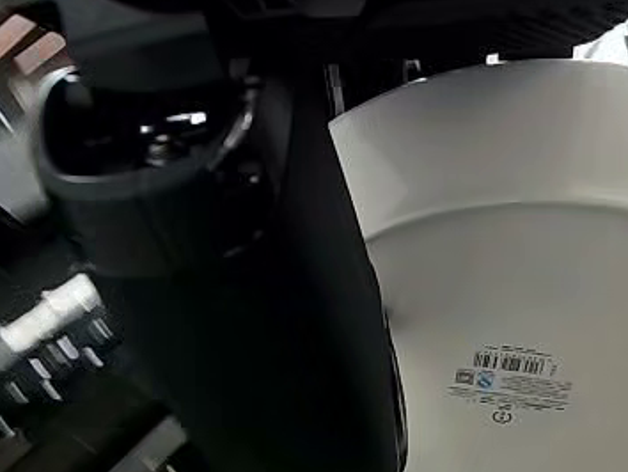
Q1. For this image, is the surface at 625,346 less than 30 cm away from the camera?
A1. yes

